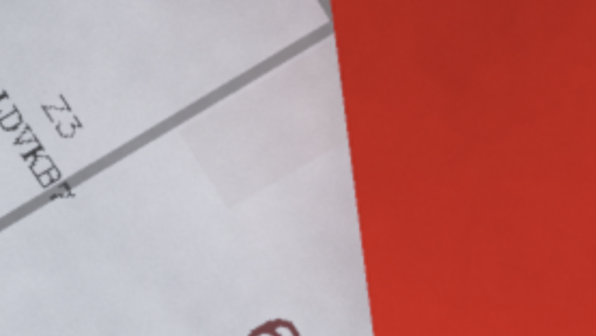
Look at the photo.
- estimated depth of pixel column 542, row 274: 0.24 m.
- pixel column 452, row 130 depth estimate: 0.23 m.
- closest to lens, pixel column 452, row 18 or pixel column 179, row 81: Pixel column 452, row 18.
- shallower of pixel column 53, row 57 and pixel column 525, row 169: Pixel column 525, row 169.
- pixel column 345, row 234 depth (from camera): 0.34 m.
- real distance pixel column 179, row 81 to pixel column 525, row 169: 0.13 m.
